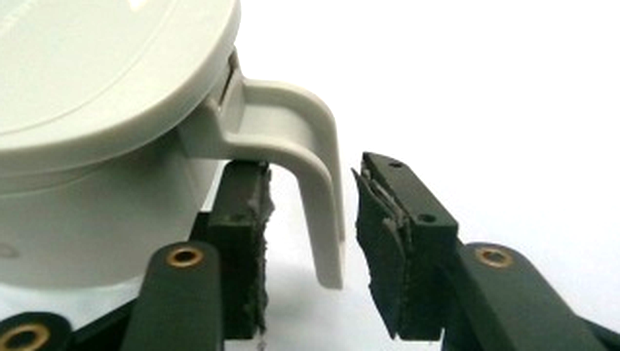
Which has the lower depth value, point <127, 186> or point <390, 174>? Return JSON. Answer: {"answer": "point <127, 186>"}
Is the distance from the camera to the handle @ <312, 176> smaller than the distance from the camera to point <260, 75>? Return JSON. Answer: {"answer": true}
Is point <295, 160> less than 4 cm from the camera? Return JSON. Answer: {"answer": false}
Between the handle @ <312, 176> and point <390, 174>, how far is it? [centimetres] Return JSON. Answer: {"answer_cm": 1.9}
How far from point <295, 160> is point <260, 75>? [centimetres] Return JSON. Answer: {"answer_cm": 18.2}
